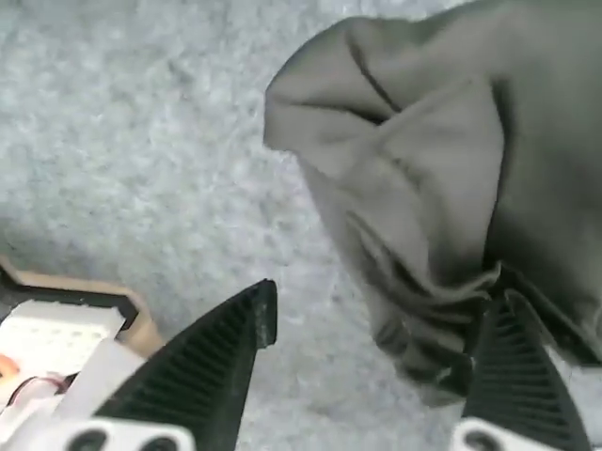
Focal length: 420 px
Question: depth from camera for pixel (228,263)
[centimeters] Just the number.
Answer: 21.9

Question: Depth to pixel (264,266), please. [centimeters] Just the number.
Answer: 21.9

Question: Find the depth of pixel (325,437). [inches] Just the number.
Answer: 11.0

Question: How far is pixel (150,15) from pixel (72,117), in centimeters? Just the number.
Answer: 5.8

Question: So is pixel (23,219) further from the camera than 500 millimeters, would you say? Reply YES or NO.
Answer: NO

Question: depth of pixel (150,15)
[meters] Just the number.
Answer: 0.167

